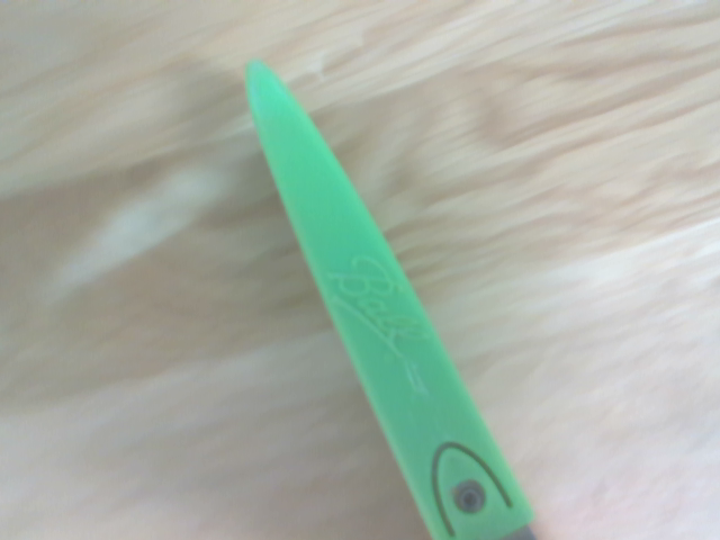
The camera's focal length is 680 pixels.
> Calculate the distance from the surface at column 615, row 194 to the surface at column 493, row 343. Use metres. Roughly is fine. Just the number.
0.04
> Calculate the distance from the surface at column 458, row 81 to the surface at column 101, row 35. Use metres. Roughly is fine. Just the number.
0.08
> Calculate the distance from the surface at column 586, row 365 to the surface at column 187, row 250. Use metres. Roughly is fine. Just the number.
0.10
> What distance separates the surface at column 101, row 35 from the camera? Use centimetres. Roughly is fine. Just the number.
16
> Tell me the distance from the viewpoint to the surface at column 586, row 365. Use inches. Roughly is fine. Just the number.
6
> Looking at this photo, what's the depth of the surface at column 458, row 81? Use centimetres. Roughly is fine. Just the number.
16
